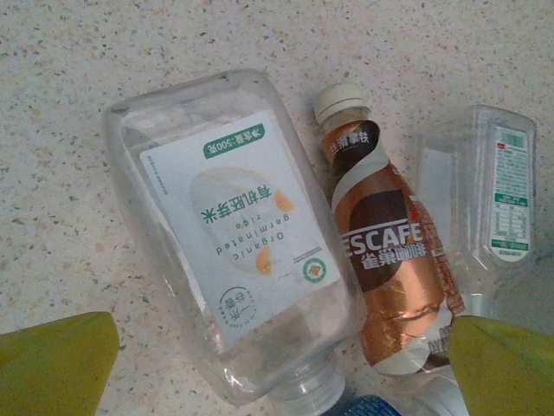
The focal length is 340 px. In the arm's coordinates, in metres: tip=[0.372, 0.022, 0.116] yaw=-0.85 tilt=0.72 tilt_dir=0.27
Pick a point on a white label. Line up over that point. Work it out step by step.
White label: at (241, 218)
Spot straight below the gripper: (236, 307)
Error right in the image ≈ 0.000 m
Error up in the image ≈ 0.038 m
Image right, in the arm's axes = (cos(yaw), sin(yaw)) = (cos(-0.85), sin(-0.85)) = (0.660, -0.751)
Image up, in the arm's axes = (-sin(yaw), cos(yaw)) = (0.751, 0.660)
Move = error right · image right + error up · image up = 0.000 · (0.660, -0.751) + 0.038 · (0.751, 0.660) = (0.029, 0.025) m
New position = tip + move = (0.372, 0.022) + (0.029, 0.025) = (0.401, 0.047) m
Distance to move = √(0.029² + 0.025²) = 0.038 m
Lined up to begin with (within 0.02 m)? 0.038 ≥ 0.02, so no
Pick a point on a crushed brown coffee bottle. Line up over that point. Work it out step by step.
Crushed brown coffee bottle: at (393, 244)
Spot straight below the gripper: (236, 307)
Error right in the image ≈ 0.078 m
Error up in the image ≈ 0.028 m
Image right, in the arm's axes = (cos(yaw), sin(yaw)) = (cos(-0.85), sin(-0.85)) = (0.660, -0.751)
Image up, in the arm's axes = (-sin(yaw), cos(yaw)) = (0.751, 0.660)
Move = error right · image right + error up · image up = 0.078 · (0.660, -0.751) + 0.028 · (0.751, 0.660) = (0.073, -0.040) m
New position = tip + move = (0.372, 0.022) + (0.073, -0.040) = (0.445, -0.018) m
Distance to move = √(0.073² + (-0.040)²) = 0.083 m
Lined up to begin with (within 0.02 m)? 0.083 ≥ 0.02, so no
